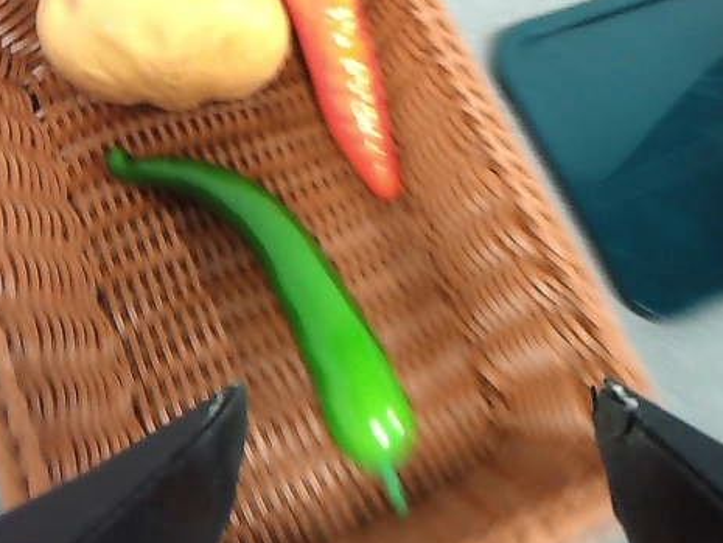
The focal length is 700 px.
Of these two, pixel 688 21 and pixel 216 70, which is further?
pixel 688 21

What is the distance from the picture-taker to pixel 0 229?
24.5cm

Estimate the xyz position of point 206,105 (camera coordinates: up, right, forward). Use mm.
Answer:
(74, -68, 319)

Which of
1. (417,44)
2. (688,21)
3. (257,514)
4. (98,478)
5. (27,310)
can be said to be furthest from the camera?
(688,21)

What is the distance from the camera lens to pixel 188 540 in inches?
4.27

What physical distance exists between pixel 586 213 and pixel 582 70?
0.080 meters

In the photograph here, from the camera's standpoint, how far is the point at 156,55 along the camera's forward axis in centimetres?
26.8

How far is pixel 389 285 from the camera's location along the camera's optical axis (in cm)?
29.7

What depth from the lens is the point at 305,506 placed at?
26.3cm

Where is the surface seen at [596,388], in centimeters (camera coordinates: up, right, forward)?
(-4.1, 8.2, 24.1)

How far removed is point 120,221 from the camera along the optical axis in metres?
0.296

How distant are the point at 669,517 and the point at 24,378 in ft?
0.632

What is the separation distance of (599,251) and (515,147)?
83 mm

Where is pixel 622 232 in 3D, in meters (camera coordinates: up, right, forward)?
(0.018, 0.122, 0.321)

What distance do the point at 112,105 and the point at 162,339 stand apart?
0.108 m

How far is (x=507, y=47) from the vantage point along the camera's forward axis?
350mm

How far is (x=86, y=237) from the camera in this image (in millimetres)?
289

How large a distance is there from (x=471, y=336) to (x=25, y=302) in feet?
0.531

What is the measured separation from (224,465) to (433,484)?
166 millimetres

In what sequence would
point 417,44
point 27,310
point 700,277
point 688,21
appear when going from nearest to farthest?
point 27,310 < point 417,44 < point 700,277 < point 688,21

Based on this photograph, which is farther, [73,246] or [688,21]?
[688,21]

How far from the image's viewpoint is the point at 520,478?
25.3 centimetres
